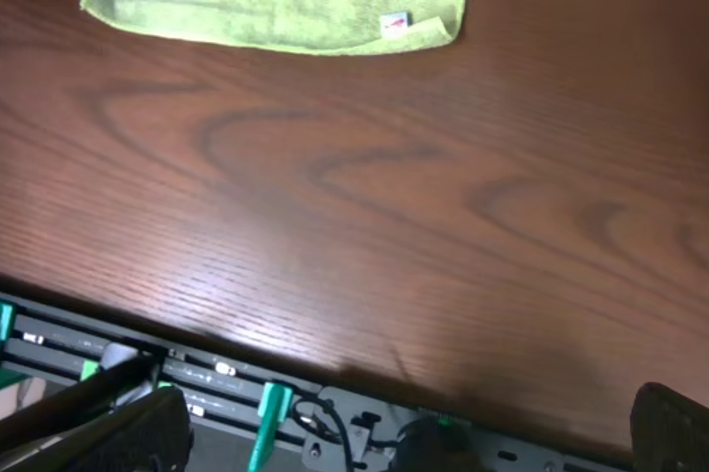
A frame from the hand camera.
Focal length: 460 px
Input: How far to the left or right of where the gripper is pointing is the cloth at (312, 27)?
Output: 7.6 centimeters to the left
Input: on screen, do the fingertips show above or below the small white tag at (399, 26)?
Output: below
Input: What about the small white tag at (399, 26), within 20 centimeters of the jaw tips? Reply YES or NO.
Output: NO
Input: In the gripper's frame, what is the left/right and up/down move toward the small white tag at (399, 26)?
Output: 0.5 centimeters to the left, 8.4 centimeters up
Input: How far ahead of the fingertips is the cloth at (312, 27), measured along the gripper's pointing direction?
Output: 33.6 centimeters
